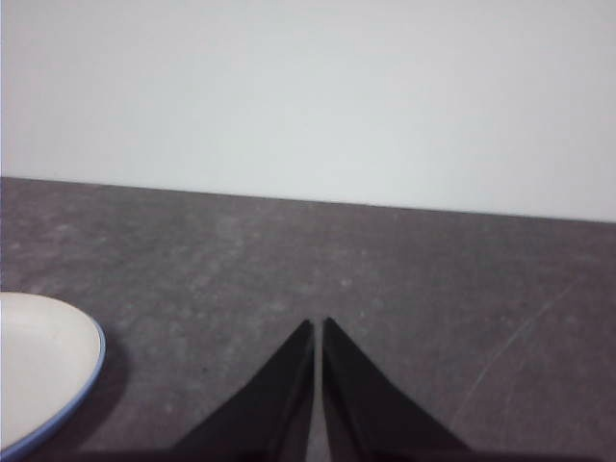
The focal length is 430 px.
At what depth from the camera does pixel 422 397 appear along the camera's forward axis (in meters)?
0.333

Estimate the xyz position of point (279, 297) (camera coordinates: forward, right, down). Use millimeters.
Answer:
(461, -38, 73)

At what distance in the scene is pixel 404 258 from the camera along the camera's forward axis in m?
0.558

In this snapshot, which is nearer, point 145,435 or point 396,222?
point 145,435

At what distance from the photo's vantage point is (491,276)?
1.703 ft

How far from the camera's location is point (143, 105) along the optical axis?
73.4 cm

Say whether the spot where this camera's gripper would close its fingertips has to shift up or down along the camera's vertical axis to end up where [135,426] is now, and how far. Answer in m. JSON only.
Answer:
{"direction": "down", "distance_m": 0.105}

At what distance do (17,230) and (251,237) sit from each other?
325 mm

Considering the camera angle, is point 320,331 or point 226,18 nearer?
point 320,331

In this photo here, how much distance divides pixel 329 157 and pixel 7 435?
56.3cm

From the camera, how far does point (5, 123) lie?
78.3 centimetres

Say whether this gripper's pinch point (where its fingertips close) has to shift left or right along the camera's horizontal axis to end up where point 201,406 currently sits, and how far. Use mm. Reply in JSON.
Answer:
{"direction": "left", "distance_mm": 84}

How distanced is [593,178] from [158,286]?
0.657 meters

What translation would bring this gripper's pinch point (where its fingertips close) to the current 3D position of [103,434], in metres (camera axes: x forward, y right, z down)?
(0.168, -0.143, 0.107)

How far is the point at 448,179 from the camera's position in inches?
28.12

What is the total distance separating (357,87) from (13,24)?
57.0 centimetres

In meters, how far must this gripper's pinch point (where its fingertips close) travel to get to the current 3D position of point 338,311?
0.323

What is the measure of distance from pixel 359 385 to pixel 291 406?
1.4cm

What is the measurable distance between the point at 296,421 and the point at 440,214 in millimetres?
661

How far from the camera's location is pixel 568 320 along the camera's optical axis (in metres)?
0.436

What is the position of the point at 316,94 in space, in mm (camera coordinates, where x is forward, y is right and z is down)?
(687, 1, -214)

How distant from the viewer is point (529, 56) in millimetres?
627

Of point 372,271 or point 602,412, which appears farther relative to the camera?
point 372,271

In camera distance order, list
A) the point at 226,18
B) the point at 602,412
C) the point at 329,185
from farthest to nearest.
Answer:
the point at 329,185 > the point at 226,18 > the point at 602,412

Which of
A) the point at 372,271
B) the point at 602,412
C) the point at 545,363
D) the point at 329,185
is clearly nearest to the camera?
the point at 602,412

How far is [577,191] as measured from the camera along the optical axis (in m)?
0.694

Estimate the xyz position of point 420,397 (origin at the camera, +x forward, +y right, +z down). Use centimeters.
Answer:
(33.2, 8.0, 12.8)
